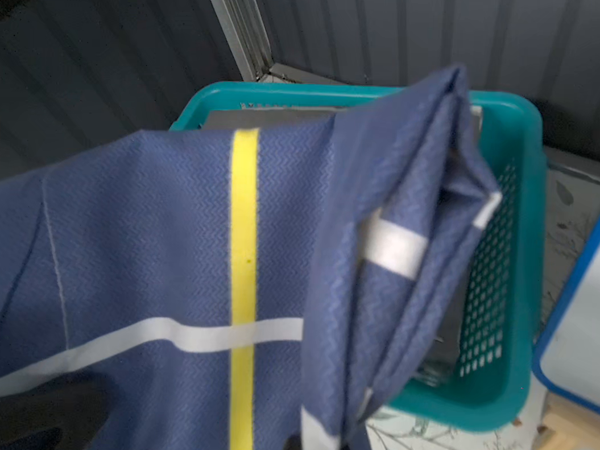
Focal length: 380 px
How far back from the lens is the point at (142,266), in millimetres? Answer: Approximately 127mm.
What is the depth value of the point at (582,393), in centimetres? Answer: Estimated at 21cm.
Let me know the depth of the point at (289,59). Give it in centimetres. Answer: Depth: 65cm.
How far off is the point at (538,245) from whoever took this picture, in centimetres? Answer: Depth: 25cm.
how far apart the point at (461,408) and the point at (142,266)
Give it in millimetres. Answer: They're about 191mm apart.
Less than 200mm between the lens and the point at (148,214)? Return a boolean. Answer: True
